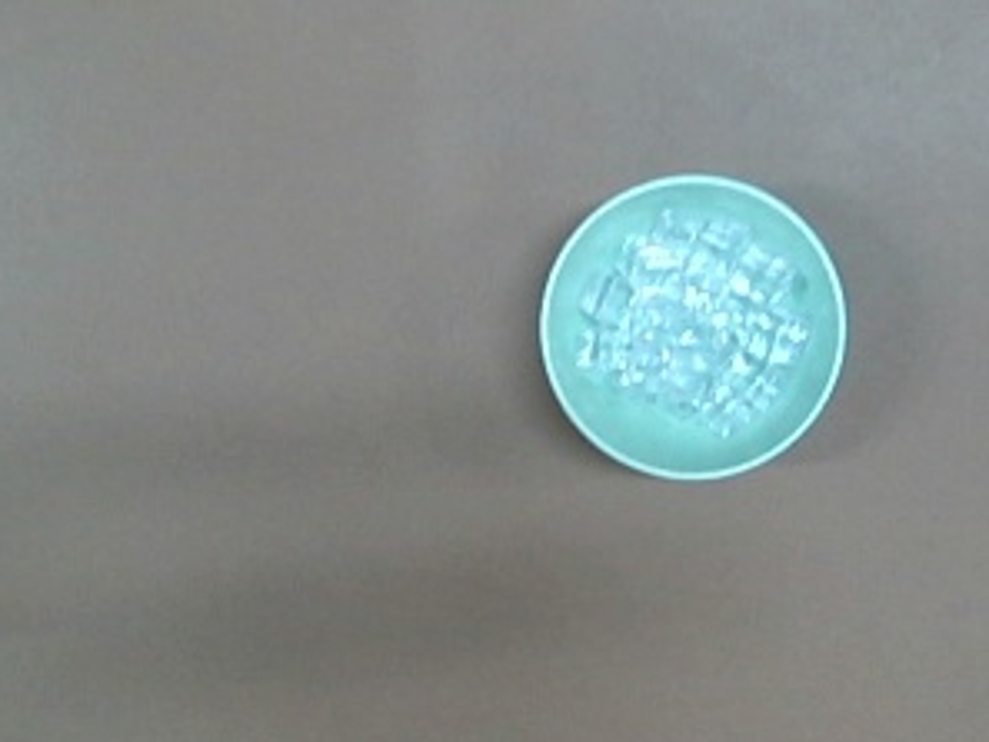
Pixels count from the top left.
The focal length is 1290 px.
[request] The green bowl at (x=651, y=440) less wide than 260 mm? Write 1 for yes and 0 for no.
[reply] 1
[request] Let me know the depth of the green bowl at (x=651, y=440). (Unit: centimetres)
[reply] 59.9 cm.
